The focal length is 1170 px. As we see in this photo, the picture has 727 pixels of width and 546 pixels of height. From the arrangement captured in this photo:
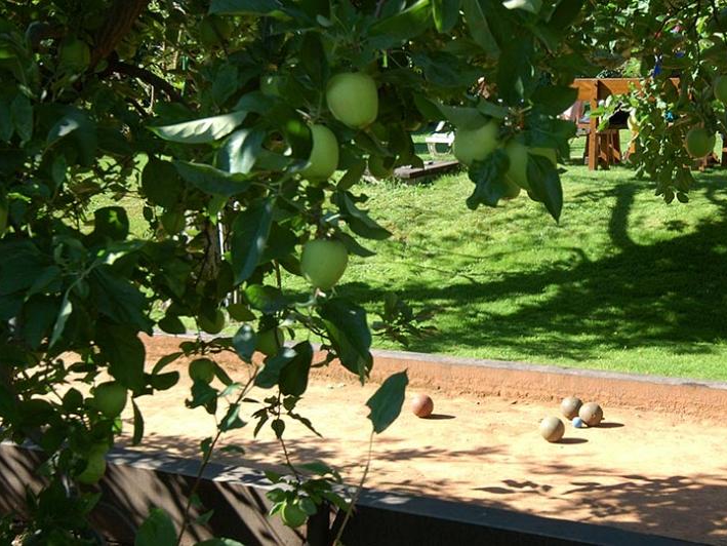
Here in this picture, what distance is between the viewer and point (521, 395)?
6434 millimetres

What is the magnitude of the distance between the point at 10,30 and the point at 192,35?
121cm

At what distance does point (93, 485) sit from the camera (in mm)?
3663

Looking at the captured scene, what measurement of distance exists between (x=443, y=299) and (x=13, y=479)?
602cm

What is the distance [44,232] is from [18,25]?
4.78 feet

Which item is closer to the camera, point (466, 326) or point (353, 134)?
point (353, 134)

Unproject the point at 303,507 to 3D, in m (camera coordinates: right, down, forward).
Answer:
(-0.14, 0.56, 2.80)

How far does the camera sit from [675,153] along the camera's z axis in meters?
5.68

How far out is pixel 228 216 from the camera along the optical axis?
2.98 m

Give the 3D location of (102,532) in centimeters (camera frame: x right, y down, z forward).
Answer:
(-86, 85, 396)

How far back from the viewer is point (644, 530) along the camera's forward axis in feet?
13.8

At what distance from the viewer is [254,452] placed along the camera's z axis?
5649 millimetres

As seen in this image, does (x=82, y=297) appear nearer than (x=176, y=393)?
Yes

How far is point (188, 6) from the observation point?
3347 millimetres

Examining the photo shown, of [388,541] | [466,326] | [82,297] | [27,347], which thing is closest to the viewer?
[82,297]

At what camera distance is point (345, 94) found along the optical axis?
1.36m

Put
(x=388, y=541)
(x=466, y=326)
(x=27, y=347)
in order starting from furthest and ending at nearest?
(x=466, y=326)
(x=388, y=541)
(x=27, y=347)

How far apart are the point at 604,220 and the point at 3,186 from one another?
10.2 m

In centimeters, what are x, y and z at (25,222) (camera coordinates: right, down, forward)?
(-61, -9, 218)

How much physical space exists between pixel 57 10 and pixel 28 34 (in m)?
0.92

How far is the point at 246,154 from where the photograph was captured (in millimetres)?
1296

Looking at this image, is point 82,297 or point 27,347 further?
point 27,347

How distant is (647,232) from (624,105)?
3142mm
